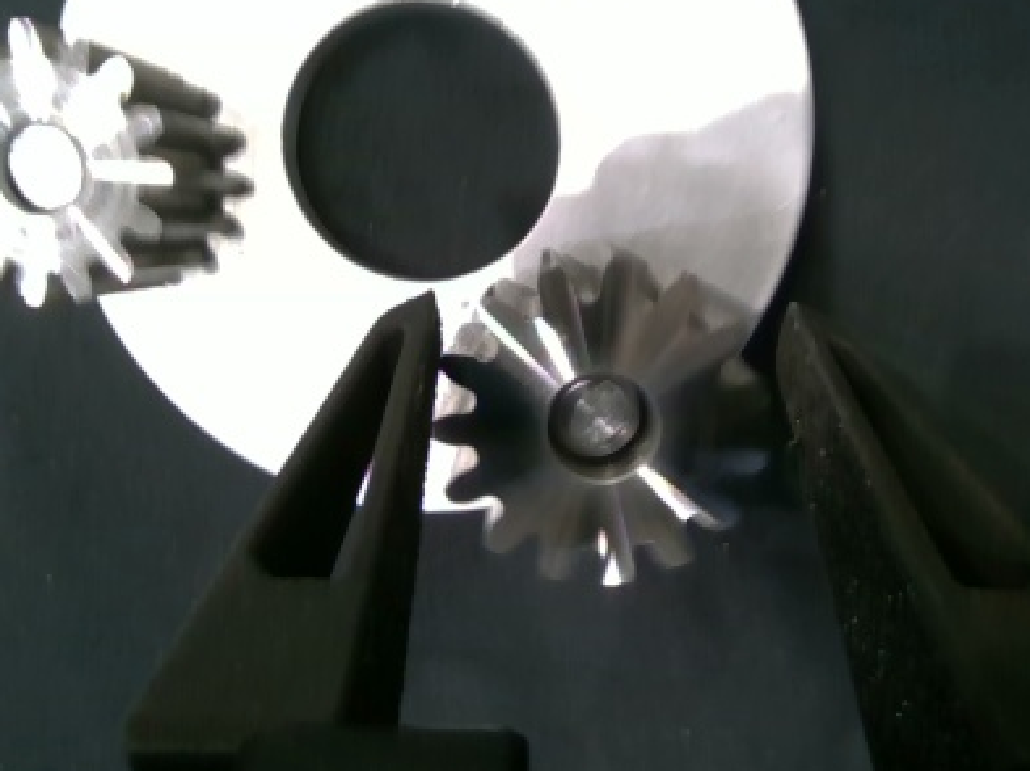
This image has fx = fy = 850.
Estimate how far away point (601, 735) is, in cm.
17.6
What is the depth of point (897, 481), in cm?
9.0
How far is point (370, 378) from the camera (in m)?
0.104
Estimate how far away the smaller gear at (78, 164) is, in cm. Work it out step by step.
Actual size ≈ 3.9 cm
Edges: (28, 302), (118, 55)
Size in pixels = √((118 − 28)² + (302 − 55)²) = 263 px
Depth = focal length × actual size / size in pixels = 850 × 3.9 / 263 = 12.6 cm
